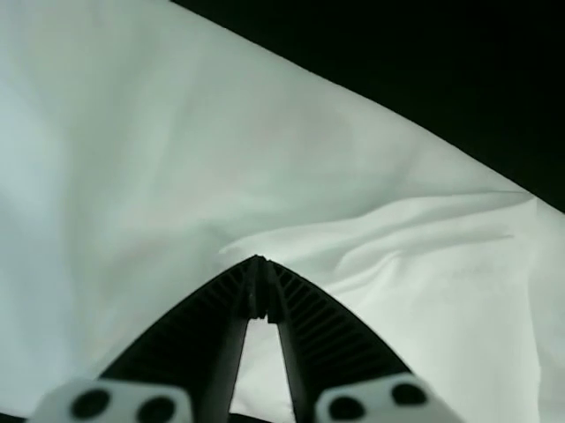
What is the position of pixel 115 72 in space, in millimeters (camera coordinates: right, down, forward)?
(-59, -46, 133)

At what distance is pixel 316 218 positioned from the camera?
0.489 feet

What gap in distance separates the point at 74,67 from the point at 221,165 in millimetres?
57

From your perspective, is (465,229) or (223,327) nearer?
(223,327)

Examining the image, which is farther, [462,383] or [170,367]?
[462,383]

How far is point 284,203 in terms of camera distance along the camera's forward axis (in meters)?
0.148

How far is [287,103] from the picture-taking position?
0.141m

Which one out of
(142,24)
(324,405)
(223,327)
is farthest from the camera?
(142,24)

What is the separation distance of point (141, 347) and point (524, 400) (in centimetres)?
16.4

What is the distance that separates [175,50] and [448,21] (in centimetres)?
9.5

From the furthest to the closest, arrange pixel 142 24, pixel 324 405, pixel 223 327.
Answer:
1. pixel 142 24
2. pixel 223 327
3. pixel 324 405

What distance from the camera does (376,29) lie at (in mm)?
138

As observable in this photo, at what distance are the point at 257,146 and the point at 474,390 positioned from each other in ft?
0.447

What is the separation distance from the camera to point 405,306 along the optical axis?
0.159 metres

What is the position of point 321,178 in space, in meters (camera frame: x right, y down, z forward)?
(0.011, -0.012, 0.148)

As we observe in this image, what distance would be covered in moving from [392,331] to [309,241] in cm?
5.2

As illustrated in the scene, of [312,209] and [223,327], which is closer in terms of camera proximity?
[223,327]

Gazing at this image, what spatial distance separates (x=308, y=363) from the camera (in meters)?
0.088

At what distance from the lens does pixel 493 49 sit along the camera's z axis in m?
0.143

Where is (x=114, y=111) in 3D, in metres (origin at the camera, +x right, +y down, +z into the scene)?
(-0.060, -0.034, 0.136)

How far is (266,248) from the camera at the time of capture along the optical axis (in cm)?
14.9

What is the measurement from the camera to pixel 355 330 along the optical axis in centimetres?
9.8

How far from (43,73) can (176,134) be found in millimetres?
46
